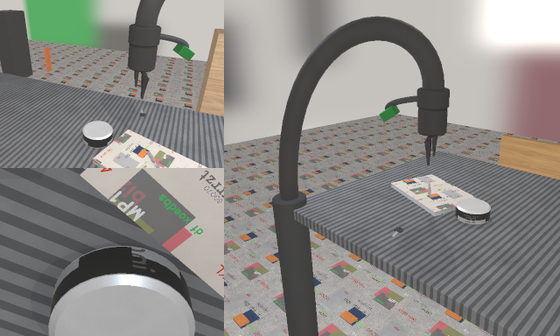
distance camera to the can located at [121, 315] = 28cm
the spot at pixel [44, 319] vs the spot at pixel [126, 191] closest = The spot at pixel [126, 191]
the spot at pixel [91, 215] depth (from camera) = 28cm
estimated depth of the spot at pixel [25, 297] = 32cm
the spot at pixel [174, 318] range from camera = 28cm
Distance (the spot at pixel [25, 297], the can located at [121, 315]) = 7cm
